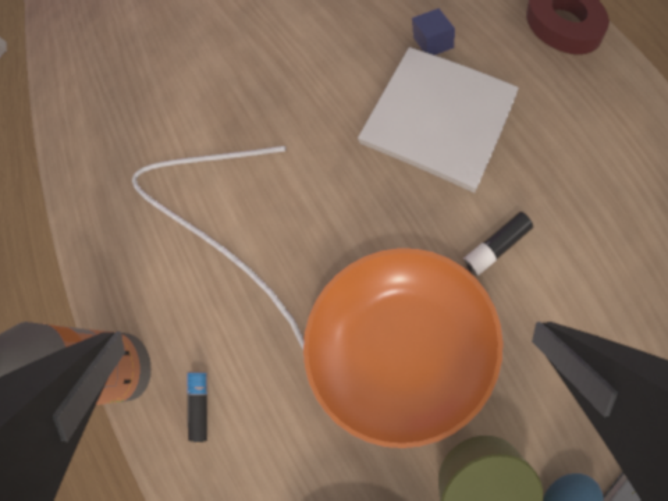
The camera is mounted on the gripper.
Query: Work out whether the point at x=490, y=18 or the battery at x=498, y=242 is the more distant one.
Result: the point at x=490, y=18
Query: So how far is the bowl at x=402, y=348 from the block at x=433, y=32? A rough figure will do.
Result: about 23 cm
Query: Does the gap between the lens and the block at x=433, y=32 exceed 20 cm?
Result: yes
